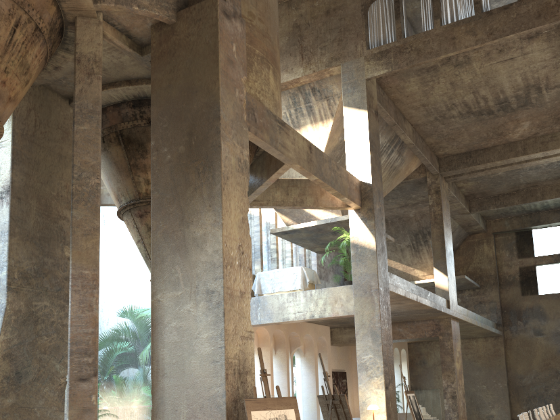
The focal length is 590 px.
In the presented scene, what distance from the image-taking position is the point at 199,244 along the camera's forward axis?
705 centimetres

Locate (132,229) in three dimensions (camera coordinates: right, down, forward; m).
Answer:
(-2.60, 0.35, 10.57)

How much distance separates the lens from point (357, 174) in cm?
1400

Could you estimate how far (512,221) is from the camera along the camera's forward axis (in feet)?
91.7

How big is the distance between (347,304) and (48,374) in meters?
7.08

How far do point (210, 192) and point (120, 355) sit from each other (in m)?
48.1

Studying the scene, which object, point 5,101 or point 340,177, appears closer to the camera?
point 5,101

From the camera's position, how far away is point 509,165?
66.6ft

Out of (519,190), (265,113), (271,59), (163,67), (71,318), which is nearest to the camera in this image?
(71,318)

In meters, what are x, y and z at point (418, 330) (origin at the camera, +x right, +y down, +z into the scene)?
(4.66, 4.02, 19.62)

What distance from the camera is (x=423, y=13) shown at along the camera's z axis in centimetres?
1461

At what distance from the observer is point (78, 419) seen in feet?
21.1

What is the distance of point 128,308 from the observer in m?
55.3

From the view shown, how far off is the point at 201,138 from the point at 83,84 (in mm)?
1633

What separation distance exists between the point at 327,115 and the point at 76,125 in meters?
9.32

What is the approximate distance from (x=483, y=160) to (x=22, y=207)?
15468 millimetres

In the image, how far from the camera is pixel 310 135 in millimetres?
16303

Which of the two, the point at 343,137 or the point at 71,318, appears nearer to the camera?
the point at 71,318

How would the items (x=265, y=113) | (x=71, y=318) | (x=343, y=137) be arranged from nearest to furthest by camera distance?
(x=71, y=318) < (x=265, y=113) < (x=343, y=137)

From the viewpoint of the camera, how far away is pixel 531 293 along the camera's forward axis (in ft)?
88.5

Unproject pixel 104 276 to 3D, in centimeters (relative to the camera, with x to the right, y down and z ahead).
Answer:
(-1609, 606, 5428)

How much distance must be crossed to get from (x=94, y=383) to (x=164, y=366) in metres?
0.81

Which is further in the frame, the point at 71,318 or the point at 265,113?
the point at 265,113
